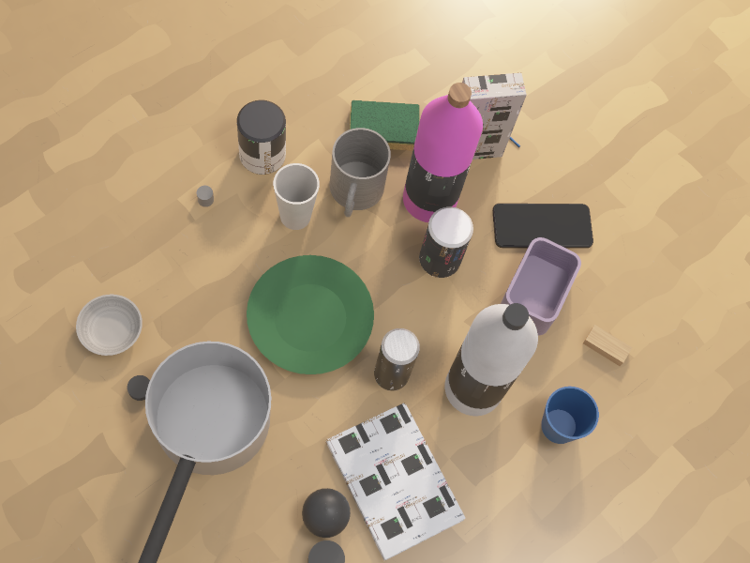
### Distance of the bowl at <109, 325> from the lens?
1.55 meters

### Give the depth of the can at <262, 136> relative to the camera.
1.57 meters

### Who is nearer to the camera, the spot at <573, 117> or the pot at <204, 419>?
the pot at <204, 419>

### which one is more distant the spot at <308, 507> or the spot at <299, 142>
the spot at <299, 142>

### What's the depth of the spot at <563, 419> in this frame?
1.55 meters

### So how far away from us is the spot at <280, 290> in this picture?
1.59 meters

